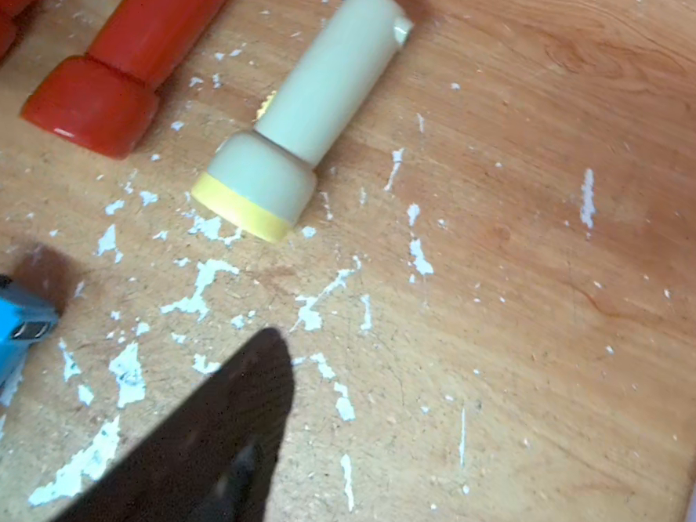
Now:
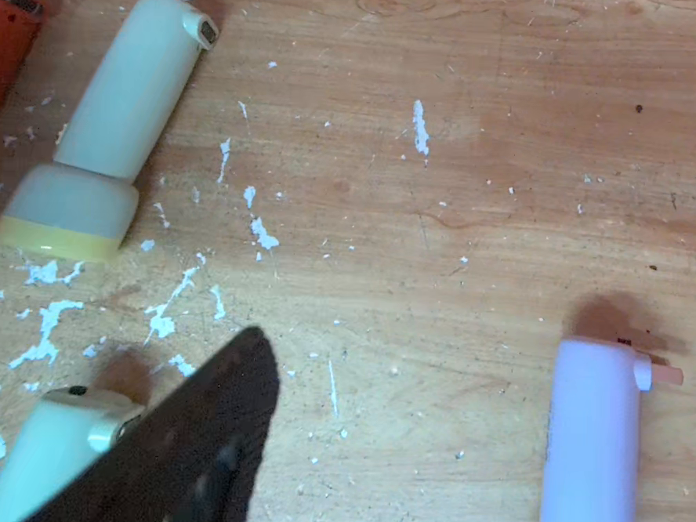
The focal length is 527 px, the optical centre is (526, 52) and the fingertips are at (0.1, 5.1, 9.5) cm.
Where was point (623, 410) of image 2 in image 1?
out of view
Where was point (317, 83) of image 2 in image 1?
[495, 119]
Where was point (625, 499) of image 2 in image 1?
out of view
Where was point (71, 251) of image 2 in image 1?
[245, 219]
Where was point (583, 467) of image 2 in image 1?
out of view
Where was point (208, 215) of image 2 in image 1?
[370, 220]
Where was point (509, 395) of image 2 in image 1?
[632, 505]
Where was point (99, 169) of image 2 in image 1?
[289, 147]
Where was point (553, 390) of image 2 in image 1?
[683, 520]
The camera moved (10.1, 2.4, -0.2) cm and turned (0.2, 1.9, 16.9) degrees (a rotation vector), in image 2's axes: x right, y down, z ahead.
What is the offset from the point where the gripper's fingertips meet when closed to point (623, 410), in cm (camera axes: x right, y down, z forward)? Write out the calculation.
Same point in image 1: out of view, so can't triangulate
Depth by eye ≈ 21.4 cm
Right of the camera ≈ 4.0 cm
Down from the camera ≈ 13.6 cm
Offset = (right, down, depth) - fingertips = (4.0, 13.6, 21.4) - (0.1, 5.1, 9.5) = (3.9, 8.5, 11.9) cm
If I closed now, would that point be between the fingertips? no
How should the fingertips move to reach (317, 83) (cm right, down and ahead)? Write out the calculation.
Same point in image 1: (495, 119)
Lens distortion: small
Corrected for the turn = (495, 119) rotated by (-0.2, -1.9, -16.9) degrees = (499, 130)
Shift in x = 499 - 317 = 182 px
Pixels from centre = 499 - 526 = -27 px
Depth = (focal length × move right - pixels from centre × move ahead) / shift = (527 × 10.1 - (-27) × (-0.2)) / 182 = (5322.7 - 5.4) / 182 = 5317.3 / 182 = 29.2 cm
Right of the camera = (x - centre x) × depth / focal length = (317 - 526) × 29.2 / 527 = -11.6 cm
Down from the camera = (y - centre y) × depth / focal length = (83 - 52) × 29.2 / 527 = 1.7 cm
Offset = (right, down, depth) - fingertips = (-11.6, 1.7, 29.2) - (0.1, 5.1, 9.5) = (-11.7, -3.4, 19.7) cm
If I closed now, would that point be between the fingertips? no
